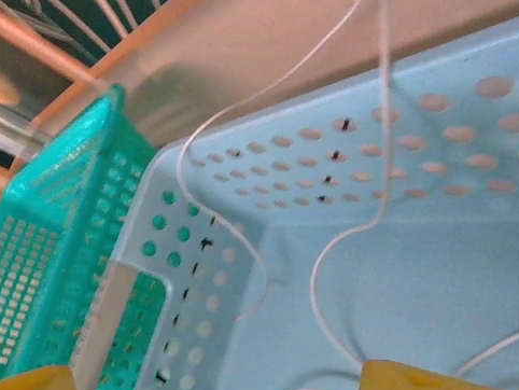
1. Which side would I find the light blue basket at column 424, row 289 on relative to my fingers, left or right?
Confirmed: right.
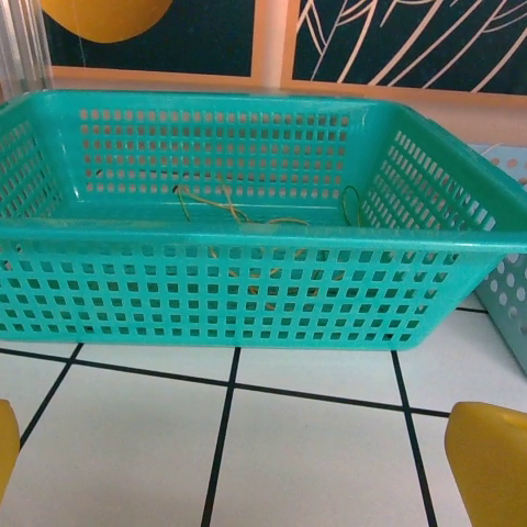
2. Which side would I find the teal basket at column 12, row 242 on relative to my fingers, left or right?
Confirmed: left.
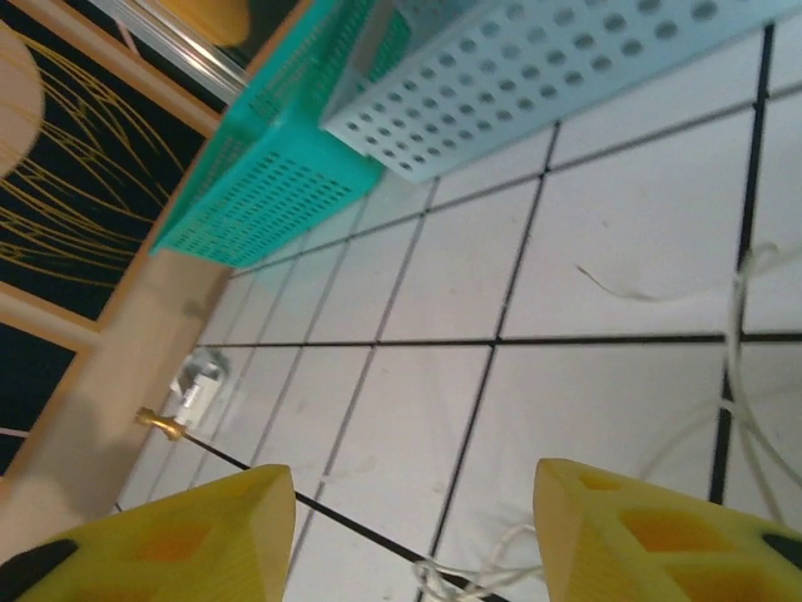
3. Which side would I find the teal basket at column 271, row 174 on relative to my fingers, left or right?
Confirmed: left.
